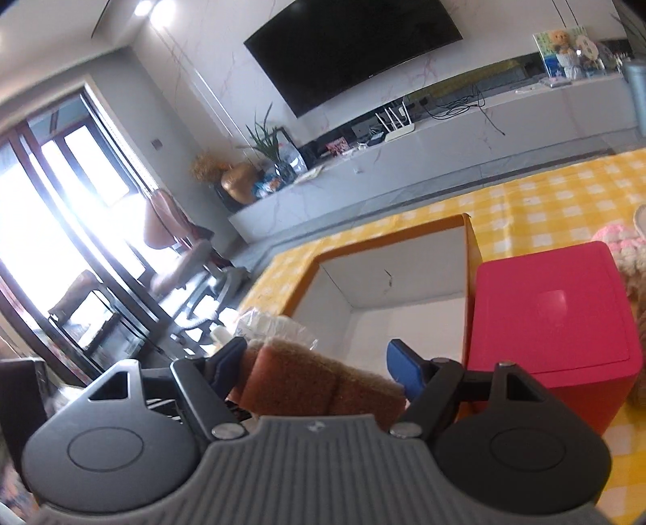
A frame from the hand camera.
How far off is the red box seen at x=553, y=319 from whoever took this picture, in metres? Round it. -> Roughly 0.14 metres from the viewpoint.
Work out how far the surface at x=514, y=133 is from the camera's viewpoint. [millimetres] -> I'd estimate 1162 millimetres.
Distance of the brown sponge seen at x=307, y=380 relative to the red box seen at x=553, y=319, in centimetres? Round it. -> roughly 15 centimetres
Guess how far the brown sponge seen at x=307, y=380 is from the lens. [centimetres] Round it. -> Maybe 10 centimetres.
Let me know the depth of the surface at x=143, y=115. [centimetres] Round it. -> 199 centimetres.
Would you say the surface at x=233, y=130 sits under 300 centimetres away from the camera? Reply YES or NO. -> YES
